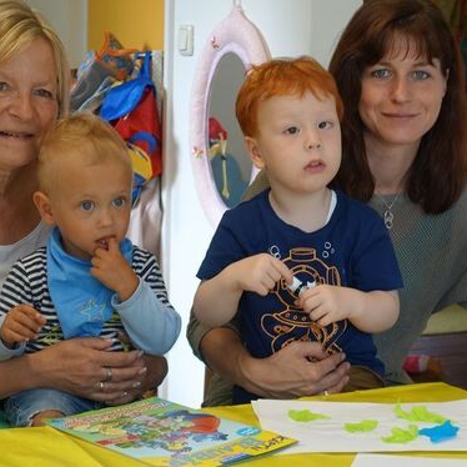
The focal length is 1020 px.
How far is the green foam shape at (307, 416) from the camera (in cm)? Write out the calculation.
Endpoints: (288, 416), (327, 416)
Physical size ≈ 5.3 cm
Size in pixels = 327 - 288 = 39 px
Depth = focal length * physical size / size in pixels = 1020 * 5.3 / 39 = 138.6 cm
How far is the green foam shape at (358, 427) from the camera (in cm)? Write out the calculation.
Endpoints: (344, 429), (378, 424)
Physical size ≈ 4.5 cm
Size in pixels = sqrt((378 - 344)^2 + (429 - 424)^2) = 34 px
Depth = focal length * physical size / size in pixels = 1020 * 4.5 / 34 = 135.0 cm
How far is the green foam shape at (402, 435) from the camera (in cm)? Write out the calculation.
Endpoints: (382, 438), (418, 434)
Physical size ≈ 4.7 cm
Size in pixels = sqrt((418 - 382)^2 + (438 - 434)^2) = 36 px
Depth = focal length * physical size / size in pixels = 1020 * 4.7 / 36 = 133.2 cm
